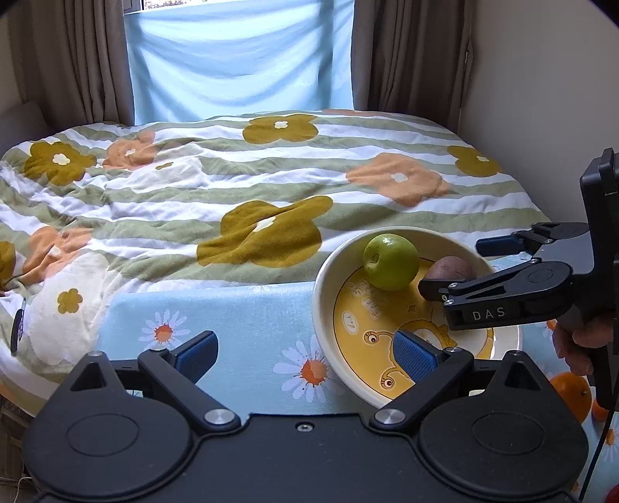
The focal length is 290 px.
Tell me the depth offset from the blue daisy cloth at x=240, y=317 to the striped flowered quilt at x=271, y=186.
(A) 45.7 centimetres
(B) 16.9 centimetres
(C) 10.2 centimetres
(D) 27.8 centimetres
A
Check whether the bowl at x=323, y=294 lies at a greater depth than the point at x=390, y=122.
(A) No
(B) Yes
A
Where along the depth axis is the point at x=441, y=87, counting from the camera?
(A) 110.0 centimetres
(B) 72.8 centimetres
(C) 166.2 centimetres
(D) 48.2 centimetres
A
Could you figure out which of the point at x=182, y=206 and the point at x=341, y=163 is farther away?
(A) the point at x=182, y=206
(B) the point at x=341, y=163
B
Measure how far the bowl at x=323, y=294 and the striped flowered quilt at x=271, y=186 are from each other.
(A) 86.7 centimetres
(B) 53.9 centimetres
B
the depth at the point at x=336, y=94?
(A) 257.1 centimetres
(B) 129.1 centimetres
(C) 512.1 centimetres
B
